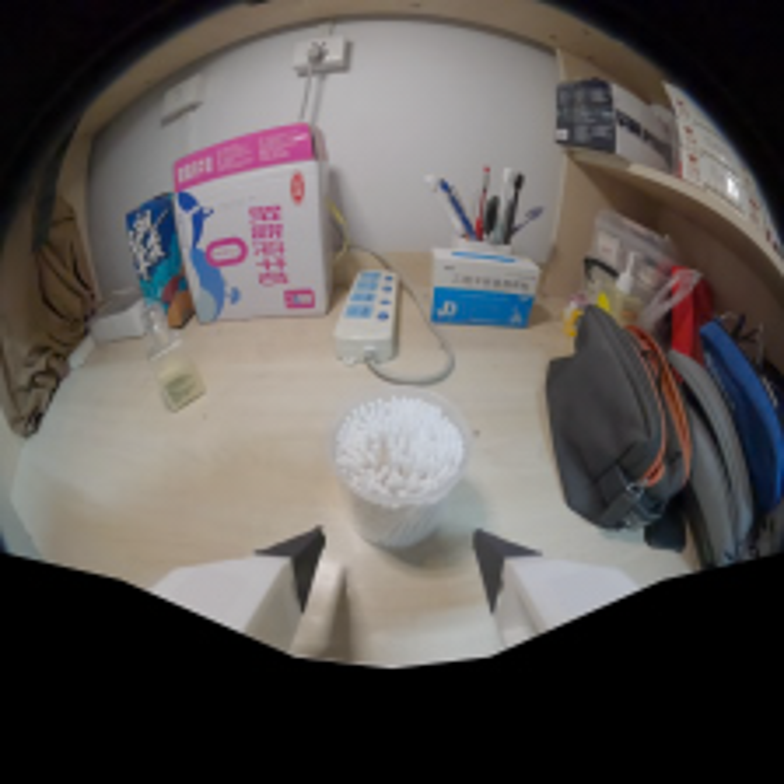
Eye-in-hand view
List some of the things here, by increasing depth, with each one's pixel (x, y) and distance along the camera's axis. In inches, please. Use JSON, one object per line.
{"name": "cotton swab container", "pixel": [397, 456], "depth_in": 6.4}
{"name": "dark gray pouch", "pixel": [617, 414], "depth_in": 7.1}
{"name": "small glass bottle", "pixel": [180, 383], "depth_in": 10.6}
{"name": "small glass bottle", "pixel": [628, 309], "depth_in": 11.4}
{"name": "pink and white box", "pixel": [253, 222], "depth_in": 12.6}
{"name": "white power strip", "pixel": [365, 327], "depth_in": 13.5}
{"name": "blue and white box", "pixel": [477, 288], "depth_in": 14.8}

